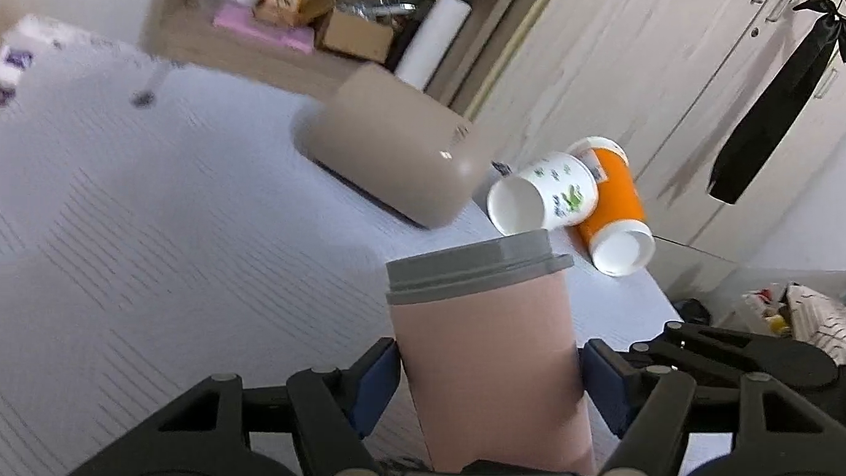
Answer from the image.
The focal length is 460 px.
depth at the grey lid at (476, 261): 13.1 cm.
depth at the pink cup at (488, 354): 12.6 cm.
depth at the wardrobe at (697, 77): 75.4 cm.
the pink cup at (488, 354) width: 5.4 cm.
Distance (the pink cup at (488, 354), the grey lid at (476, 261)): 2.6 cm.
